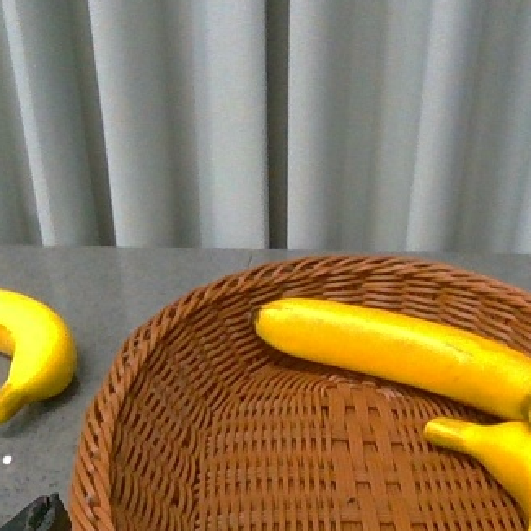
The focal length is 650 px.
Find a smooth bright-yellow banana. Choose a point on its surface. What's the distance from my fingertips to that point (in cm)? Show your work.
Where the fingertips would meet: pixel (309, 506), depth: about 10.0 cm
Smooth bright-yellow banana: pixel (443, 360), depth: about 36.5 cm
Forward = object depth - fingertip depth = 36.5 - 10.0 = 26.5 cm
Right of the fingertips: about 9.6 cm
Down from the fingertips: about -2.3 cm
Straight-line distance = sqrt(forward^2 + right^2 + down^2) = sqrt(26.5^2 + 9.6^2 + (-2.3)^2) = 28.3 cm
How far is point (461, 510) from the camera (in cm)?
31.1
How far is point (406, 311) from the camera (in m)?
0.426
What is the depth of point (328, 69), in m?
0.573
